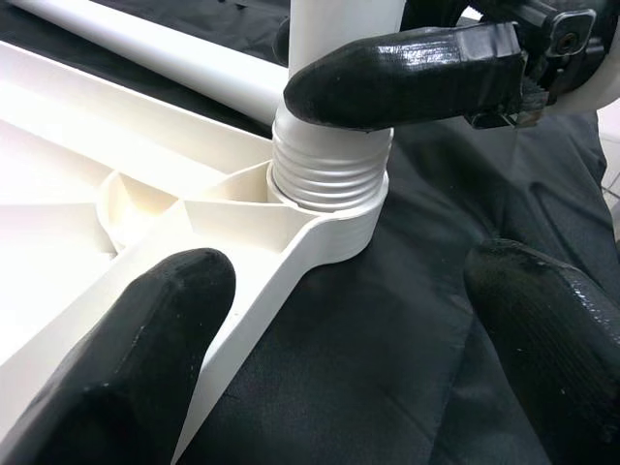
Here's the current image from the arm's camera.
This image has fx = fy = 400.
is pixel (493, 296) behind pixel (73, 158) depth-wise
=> no
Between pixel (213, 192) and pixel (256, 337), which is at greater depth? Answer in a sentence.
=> Comparing how far pixel (213, 192) and pixel (256, 337) are from the camera, the farther is pixel (213, 192).
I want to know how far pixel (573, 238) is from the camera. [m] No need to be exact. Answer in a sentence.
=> In this image, the depth of pixel (573, 238) is roughly 0.23m.
